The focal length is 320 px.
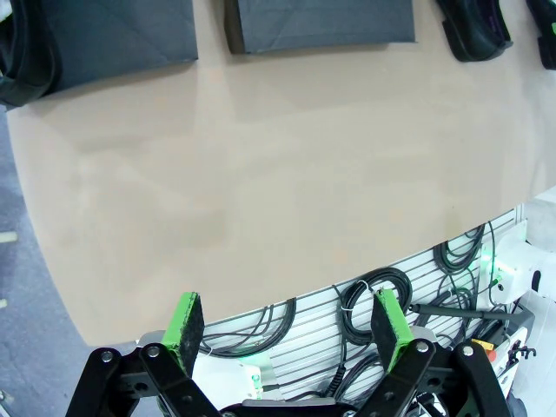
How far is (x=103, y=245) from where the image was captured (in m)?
0.34

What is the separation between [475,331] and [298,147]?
32.48 inches

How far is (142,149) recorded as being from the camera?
1.081 feet

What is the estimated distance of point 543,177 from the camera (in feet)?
1.74

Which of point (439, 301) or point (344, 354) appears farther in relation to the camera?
point (439, 301)

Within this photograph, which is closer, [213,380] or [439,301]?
[213,380]

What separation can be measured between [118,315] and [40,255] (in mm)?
1092

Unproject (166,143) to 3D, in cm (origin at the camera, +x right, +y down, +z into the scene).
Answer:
(-12.5, -7.6, 33.5)

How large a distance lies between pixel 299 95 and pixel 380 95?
0.384 ft

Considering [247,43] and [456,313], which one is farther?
[456,313]

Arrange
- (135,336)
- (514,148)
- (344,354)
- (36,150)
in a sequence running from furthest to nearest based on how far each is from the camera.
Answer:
(344,354) → (514,148) → (135,336) → (36,150)

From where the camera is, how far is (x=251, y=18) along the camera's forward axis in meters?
0.27

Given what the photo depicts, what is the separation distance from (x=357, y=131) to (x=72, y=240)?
0.39 metres

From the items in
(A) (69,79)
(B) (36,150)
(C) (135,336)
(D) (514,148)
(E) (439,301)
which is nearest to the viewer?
(A) (69,79)

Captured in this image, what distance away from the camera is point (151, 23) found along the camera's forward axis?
239mm

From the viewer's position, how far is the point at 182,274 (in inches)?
14.61

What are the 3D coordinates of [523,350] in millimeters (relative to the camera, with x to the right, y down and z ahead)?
(867, 491, 776)

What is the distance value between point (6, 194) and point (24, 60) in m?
1.27

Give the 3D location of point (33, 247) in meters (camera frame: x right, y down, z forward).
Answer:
(-1.055, 0.156, 1.061)

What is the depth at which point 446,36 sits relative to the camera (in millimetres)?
395

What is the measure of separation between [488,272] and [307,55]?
28.70 inches

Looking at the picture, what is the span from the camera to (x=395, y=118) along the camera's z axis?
40.0cm

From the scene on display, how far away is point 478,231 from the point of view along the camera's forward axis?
2.225 ft
